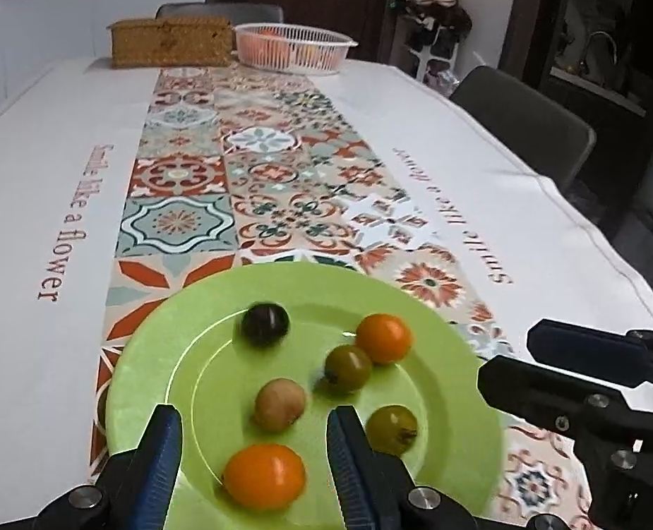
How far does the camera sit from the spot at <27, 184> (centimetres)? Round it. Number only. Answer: 37
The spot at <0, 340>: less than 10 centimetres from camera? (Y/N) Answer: N
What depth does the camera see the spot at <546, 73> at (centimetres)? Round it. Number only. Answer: 165
